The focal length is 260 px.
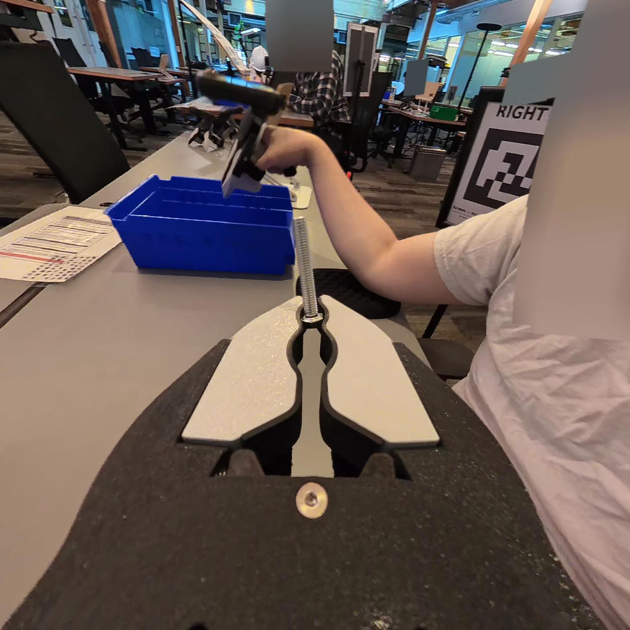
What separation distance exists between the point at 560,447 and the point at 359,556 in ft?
1.039

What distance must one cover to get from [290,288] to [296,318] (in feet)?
1.246

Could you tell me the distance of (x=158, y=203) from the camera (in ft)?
1.859

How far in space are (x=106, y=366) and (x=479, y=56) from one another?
7.477 m

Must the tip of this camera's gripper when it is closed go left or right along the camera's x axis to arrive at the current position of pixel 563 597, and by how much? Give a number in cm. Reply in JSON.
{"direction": "right", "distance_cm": 4.1}

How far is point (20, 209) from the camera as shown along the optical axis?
2037 mm

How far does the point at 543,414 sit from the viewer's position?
26.1 centimetres

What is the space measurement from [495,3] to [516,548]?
8.098 m

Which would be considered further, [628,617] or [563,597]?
[628,617]

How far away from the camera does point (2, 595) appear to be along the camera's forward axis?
0.598 feet

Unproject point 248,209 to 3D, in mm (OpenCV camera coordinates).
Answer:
(-153, -241, 606)

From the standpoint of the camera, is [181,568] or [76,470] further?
[76,470]

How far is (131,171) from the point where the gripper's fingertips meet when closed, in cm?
115.6

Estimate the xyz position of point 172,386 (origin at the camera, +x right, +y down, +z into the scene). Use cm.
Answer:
(-4.1, 2.1, 7.6)

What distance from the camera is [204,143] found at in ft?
4.406

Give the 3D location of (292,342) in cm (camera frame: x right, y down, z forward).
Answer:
(-0.8, 1.0, 9.5)

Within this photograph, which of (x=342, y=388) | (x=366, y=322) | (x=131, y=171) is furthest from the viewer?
(x=131, y=171)

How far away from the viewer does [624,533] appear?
0.666ft

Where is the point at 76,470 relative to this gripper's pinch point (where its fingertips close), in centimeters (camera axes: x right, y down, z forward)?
(-21.6, 14.9, 9.6)

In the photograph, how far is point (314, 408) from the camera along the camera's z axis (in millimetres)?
313

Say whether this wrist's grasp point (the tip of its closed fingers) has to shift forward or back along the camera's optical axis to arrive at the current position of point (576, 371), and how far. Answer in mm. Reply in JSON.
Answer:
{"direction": "forward", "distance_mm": 101}

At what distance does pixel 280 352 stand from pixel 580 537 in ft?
1.061

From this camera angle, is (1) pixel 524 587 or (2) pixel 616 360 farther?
(2) pixel 616 360

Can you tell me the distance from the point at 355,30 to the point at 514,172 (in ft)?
5.048

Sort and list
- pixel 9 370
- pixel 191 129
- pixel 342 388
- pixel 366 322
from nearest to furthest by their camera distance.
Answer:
1. pixel 342 388
2. pixel 366 322
3. pixel 9 370
4. pixel 191 129

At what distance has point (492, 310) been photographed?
0.340 metres

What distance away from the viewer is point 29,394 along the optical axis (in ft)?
0.938
